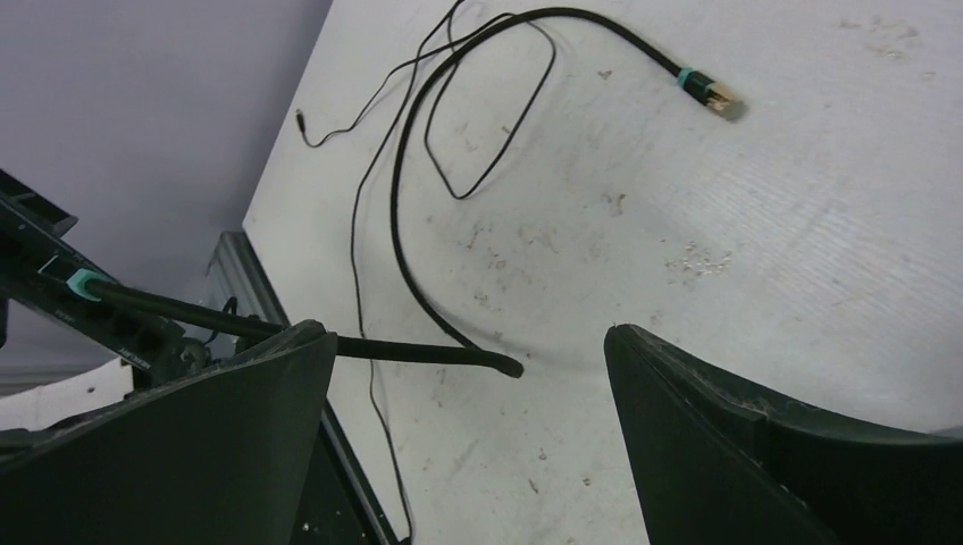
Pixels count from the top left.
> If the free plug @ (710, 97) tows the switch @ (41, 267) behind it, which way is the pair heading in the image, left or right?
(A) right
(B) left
(A) right
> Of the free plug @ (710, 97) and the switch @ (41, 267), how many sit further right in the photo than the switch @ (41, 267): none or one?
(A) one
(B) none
(A) one
